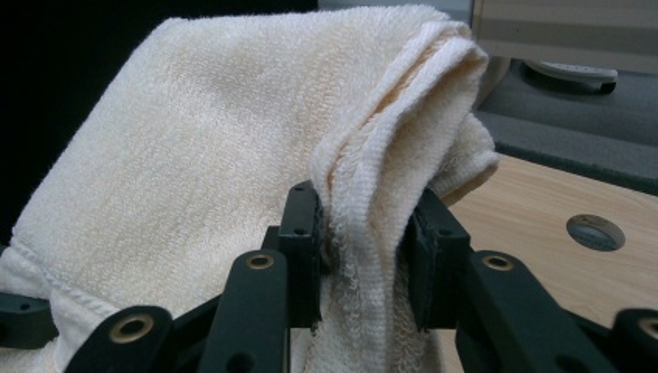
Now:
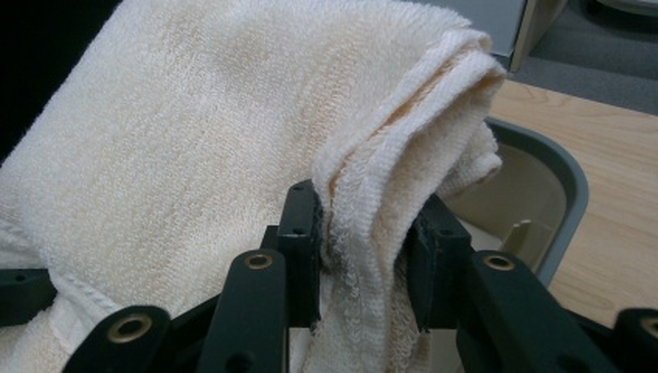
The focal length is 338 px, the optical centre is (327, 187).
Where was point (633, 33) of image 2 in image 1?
[559, 94]
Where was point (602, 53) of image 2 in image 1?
[535, 109]
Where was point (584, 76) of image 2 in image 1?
[520, 127]
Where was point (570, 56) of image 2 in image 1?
[510, 111]
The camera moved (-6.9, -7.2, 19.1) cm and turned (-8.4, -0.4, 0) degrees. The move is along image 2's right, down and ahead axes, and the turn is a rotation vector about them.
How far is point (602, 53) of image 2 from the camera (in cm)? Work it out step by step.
Same point in image 1: (535, 109)
Lens distortion: small
Without the rotation = (535, 109) rotated by (8.4, 0.4, 0) degrees = (548, 54)
Shift in x = 548 - 602 = -54 px
Pixels from centre = 548 - 327 = 221 px
Depth = (focal length · move right - pixels from centre · move ahead) / shift = (338 · (-6.9) - 221 · 19.1) / (-54) = (-2332.2 - 4221.1) / (-54) = -6553.3 / (-54) = 121.4 cm
